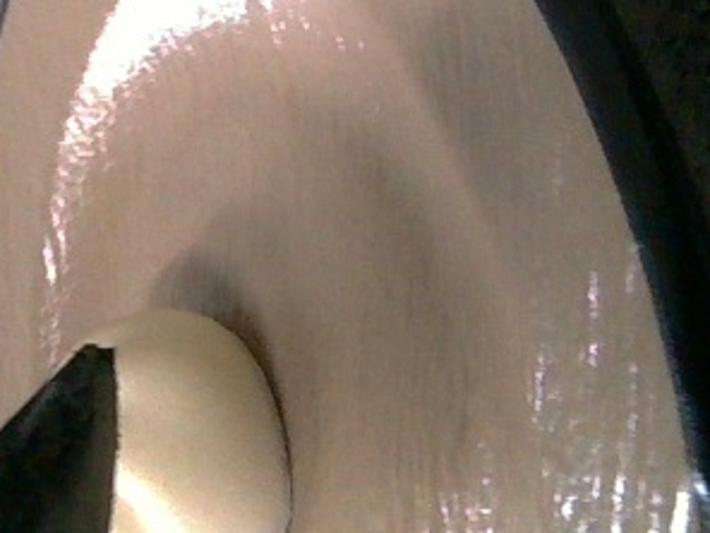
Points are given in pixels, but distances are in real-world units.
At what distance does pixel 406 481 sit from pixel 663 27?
0.073 metres

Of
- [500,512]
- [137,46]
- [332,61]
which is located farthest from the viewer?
[137,46]

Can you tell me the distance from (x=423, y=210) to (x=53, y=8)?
12.5cm

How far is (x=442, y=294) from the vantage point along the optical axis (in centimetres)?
11.9

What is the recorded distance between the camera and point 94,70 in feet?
0.676

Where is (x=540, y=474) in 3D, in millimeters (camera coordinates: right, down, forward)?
(18, 20, 98)

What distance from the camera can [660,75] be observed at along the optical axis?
0.455 feet

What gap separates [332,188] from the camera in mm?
149

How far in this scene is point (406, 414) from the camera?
0.440 feet

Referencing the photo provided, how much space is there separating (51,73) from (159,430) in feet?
0.338

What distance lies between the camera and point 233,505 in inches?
6.23

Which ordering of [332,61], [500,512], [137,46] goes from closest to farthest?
[500,512], [332,61], [137,46]

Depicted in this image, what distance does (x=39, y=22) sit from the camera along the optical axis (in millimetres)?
213

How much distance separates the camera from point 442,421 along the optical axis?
126mm

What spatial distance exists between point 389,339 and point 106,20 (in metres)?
0.102

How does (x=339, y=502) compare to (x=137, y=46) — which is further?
(x=137, y=46)

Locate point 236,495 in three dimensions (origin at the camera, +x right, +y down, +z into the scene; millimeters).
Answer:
(-20, 37, 158)

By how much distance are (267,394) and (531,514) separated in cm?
7.4

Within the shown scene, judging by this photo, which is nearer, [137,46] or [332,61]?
[332,61]

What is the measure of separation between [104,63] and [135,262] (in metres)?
0.045

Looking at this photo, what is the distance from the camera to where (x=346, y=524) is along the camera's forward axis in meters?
0.151

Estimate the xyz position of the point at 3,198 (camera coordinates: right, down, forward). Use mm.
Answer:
(-93, -18, 244)
